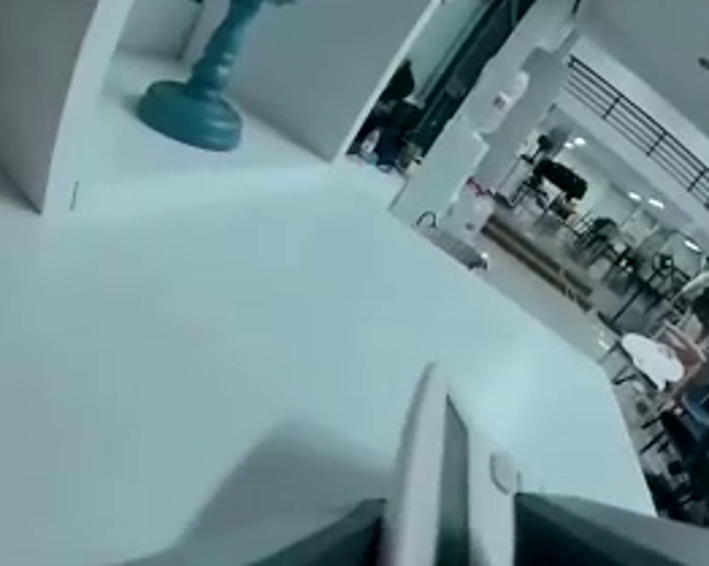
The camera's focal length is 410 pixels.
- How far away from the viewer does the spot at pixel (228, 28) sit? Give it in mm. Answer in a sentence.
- The z-distance from the camera to the spot at pixel (228, 28) is 252 millimetres.
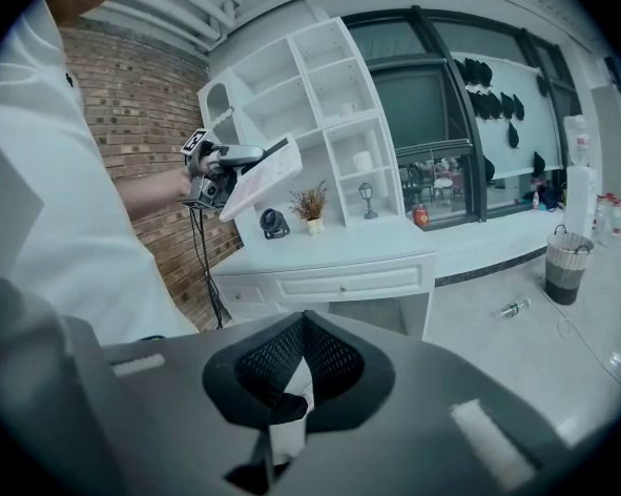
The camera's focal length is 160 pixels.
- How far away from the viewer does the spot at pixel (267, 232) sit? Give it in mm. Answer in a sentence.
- The z-distance from the camera to the spot at pixel (267, 232) is 1035 millimetres.
